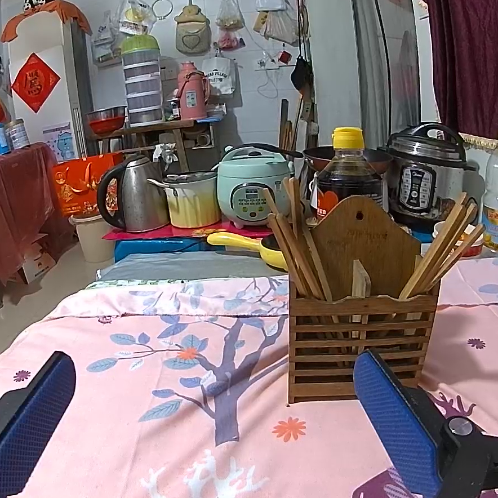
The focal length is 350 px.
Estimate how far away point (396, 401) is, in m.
0.077
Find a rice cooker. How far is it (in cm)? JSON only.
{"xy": [256, 169], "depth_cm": 87.8}
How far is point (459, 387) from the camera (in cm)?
29.0
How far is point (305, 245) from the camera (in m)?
0.268
